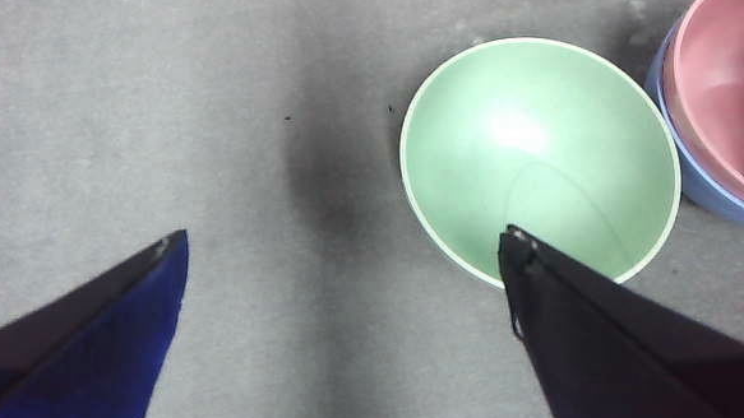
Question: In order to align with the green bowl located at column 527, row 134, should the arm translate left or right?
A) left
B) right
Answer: B

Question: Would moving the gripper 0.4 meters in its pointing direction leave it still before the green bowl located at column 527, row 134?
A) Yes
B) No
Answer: B

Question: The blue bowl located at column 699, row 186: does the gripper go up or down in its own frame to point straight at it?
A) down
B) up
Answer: A

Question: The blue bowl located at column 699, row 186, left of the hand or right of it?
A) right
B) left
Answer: A

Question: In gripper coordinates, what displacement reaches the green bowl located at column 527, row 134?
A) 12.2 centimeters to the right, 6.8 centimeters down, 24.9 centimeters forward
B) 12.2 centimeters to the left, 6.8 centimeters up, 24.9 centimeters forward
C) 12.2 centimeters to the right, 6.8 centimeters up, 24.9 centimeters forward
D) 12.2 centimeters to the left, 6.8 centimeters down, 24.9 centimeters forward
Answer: A

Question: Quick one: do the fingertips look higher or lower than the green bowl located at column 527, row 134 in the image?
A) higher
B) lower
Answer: B

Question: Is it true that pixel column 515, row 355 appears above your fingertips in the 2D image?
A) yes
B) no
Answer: B

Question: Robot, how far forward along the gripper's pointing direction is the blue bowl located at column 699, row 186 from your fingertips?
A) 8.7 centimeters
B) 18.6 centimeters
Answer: B

